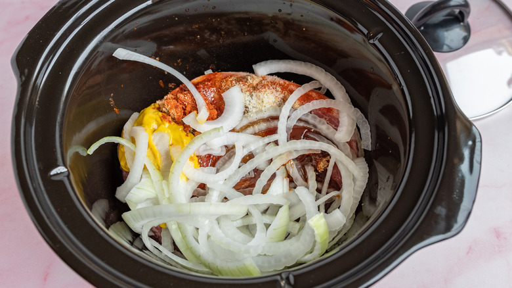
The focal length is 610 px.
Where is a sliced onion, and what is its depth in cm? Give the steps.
Pixel: (303, 71)
Endpoints: (253, 65), (344, 87)
Apparent span = sqrt((344 - 253)**2 + (87 - 65)**2) = 94 px
Physical span ~ 6.5 cm
Distance = focal length * physical span / apparent span = 610 * 6.5 / 94 = 42.2 cm
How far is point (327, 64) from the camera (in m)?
0.414
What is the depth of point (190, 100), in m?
0.416
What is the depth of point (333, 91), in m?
0.415
